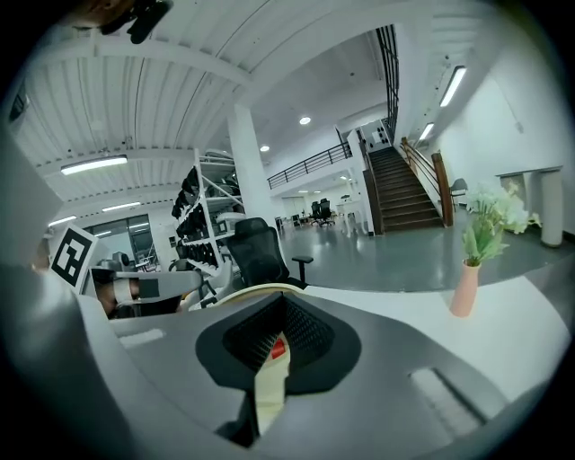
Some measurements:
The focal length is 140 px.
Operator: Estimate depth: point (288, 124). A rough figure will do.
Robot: I'd say 550 centimeters.
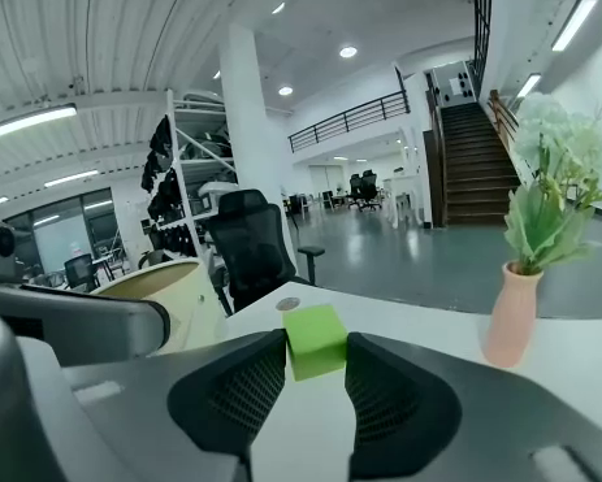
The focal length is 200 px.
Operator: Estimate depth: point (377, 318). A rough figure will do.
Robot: I'd say 32 centimeters.
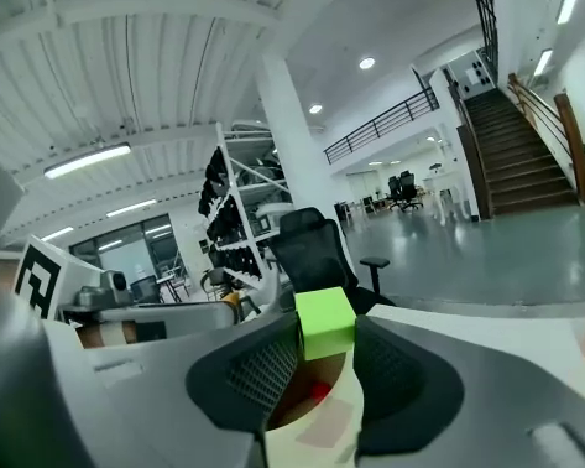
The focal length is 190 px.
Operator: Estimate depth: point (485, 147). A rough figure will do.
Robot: I'd say 195 centimeters.
